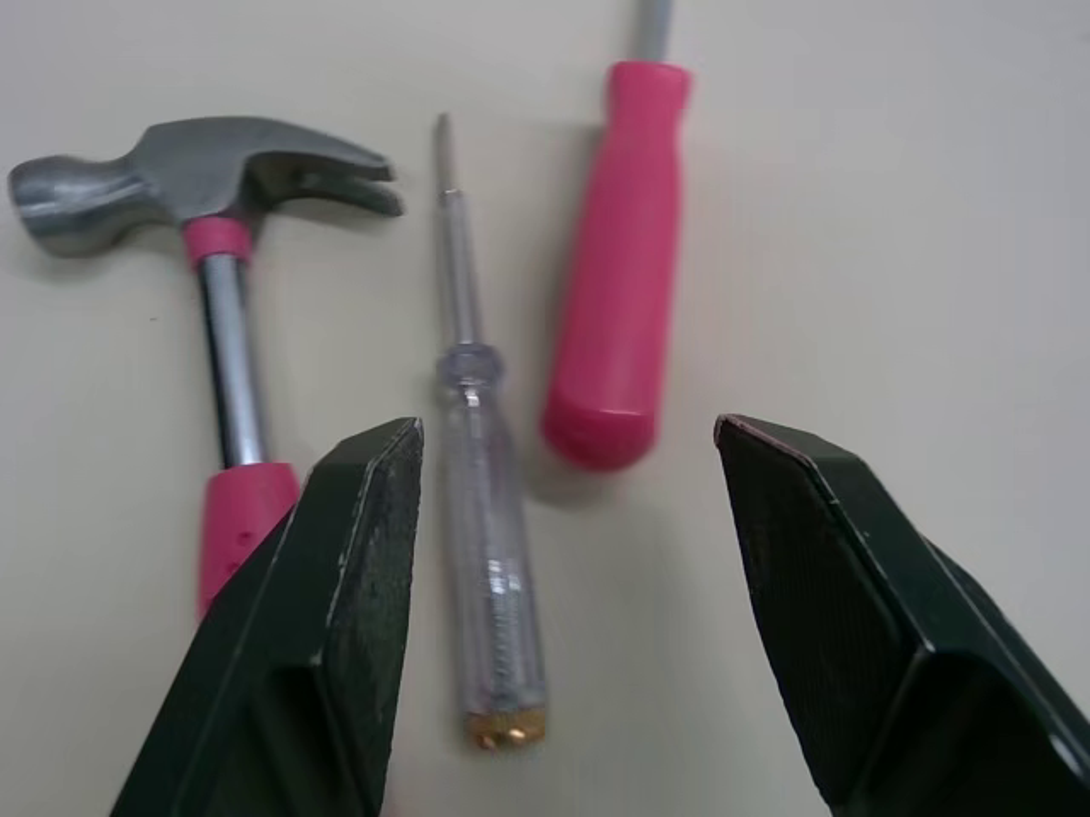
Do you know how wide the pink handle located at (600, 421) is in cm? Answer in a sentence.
Edge to edge, the pink handle located at (600, 421) spans 1.8 centimetres.
